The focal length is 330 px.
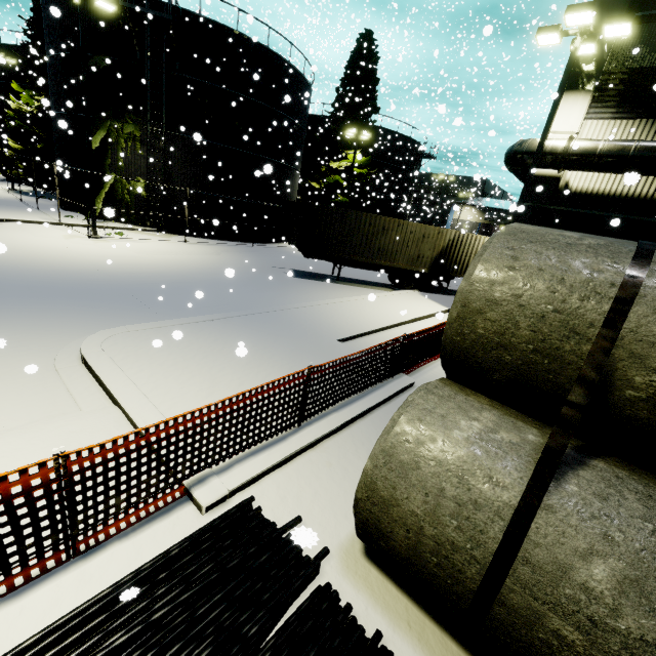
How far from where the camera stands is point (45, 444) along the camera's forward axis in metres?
4.24

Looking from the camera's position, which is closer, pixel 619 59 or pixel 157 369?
pixel 157 369

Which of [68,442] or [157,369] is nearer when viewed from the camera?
[68,442]

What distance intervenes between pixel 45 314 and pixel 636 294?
1076 centimetres

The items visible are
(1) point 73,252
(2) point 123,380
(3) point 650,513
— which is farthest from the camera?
(1) point 73,252

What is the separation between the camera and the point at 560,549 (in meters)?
2.30

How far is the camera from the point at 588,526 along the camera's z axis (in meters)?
2.32

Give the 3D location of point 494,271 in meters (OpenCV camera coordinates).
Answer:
(1.63, -0.56, 3.21)

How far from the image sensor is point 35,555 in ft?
10.1

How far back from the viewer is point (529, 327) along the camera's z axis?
2973 mm

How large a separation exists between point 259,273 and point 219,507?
1369 centimetres

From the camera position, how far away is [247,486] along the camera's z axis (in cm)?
418

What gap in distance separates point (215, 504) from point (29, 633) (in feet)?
5.47

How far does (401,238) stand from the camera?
17.1 meters

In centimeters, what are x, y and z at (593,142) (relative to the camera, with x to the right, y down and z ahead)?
(862, -600, 1063)

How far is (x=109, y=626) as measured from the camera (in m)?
2.60

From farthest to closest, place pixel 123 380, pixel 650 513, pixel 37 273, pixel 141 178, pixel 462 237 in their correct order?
1. pixel 141 178
2. pixel 462 237
3. pixel 37 273
4. pixel 123 380
5. pixel 650 513

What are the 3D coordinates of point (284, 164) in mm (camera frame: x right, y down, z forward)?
(-3349, -12570, 25219)

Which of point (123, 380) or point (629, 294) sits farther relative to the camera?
point (123, 380)

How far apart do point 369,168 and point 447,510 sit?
109 ft

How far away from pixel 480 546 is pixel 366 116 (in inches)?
1389

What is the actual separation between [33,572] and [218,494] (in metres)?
1.65

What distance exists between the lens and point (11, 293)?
344 inches
